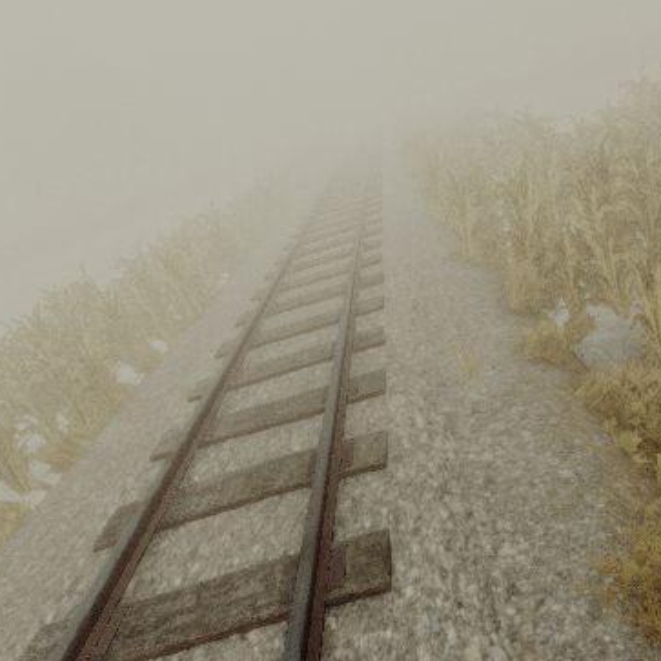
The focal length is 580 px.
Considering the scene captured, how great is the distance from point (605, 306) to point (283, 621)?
5.81 metres

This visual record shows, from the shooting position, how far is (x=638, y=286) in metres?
5.37

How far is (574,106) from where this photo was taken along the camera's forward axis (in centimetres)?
3079

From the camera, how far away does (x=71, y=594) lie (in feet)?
15.8

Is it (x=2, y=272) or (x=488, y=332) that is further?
(x=2, y=272)

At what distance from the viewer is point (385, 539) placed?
12.9ft

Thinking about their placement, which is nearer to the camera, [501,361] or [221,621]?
[221,621]

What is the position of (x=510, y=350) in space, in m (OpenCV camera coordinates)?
(1.97, 0.21, 6.14)

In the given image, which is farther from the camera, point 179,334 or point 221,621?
point 179,334

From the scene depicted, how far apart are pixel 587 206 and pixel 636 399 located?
2986 millimetres

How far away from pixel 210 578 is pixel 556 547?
2.38m

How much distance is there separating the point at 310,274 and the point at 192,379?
3855mm

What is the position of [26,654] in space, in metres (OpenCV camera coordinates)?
(-1.93, 2.08, 4.30)

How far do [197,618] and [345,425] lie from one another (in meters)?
2.10

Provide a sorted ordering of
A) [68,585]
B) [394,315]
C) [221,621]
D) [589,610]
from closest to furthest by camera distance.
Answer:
[589,610]
[221,621]
[68,585]
[394,315]

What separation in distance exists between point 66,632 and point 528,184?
7.23m

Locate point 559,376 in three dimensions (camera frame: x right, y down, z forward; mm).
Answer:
(2312, 450, 5628)

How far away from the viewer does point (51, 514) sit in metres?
6.45

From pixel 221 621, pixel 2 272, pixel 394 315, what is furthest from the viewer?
pixel 2 272
